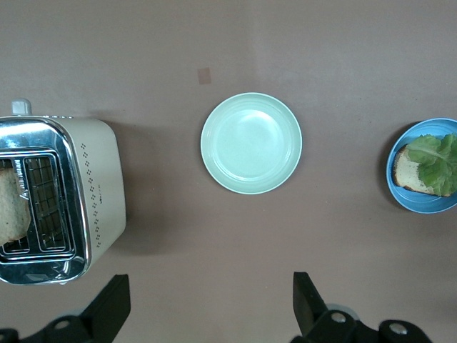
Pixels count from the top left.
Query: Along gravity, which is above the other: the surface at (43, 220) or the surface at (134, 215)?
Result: The surface at (43, 220)
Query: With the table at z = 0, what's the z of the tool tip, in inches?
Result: 16.3 in
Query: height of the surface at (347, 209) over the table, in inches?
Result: 0.0 in
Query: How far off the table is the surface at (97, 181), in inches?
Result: 5.0 in
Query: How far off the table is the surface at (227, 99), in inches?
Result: 0.8 in
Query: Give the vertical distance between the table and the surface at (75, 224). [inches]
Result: 7.1 in
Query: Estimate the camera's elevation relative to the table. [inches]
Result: 22.3 in
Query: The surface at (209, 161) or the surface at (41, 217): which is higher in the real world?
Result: The surface at (41, 217)
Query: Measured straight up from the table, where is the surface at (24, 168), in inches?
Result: 7.2 in
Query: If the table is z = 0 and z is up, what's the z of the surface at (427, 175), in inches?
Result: 1.1 in
